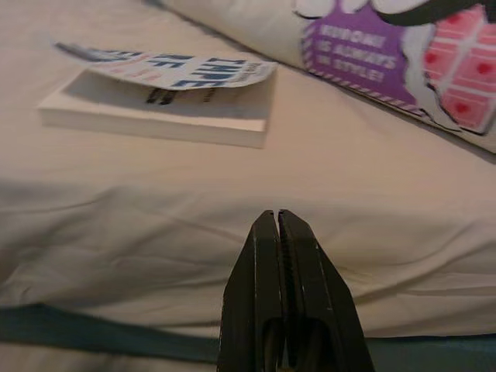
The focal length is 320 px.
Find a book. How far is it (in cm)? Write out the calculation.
Position in the image: (97, 102)
Edge pixels: (38, 107), (270, 110)
Span in the image = √((270 - 38)² + (110 - 107)²) = 232 px
Real span ≈ 19.2 cm
Distance from the camera = focal length · real span / span in the image = 320 · 19.2 / 232 = 26.5 cm
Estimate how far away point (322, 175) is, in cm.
22.2
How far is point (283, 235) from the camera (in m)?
0.091
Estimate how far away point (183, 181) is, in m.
0.223
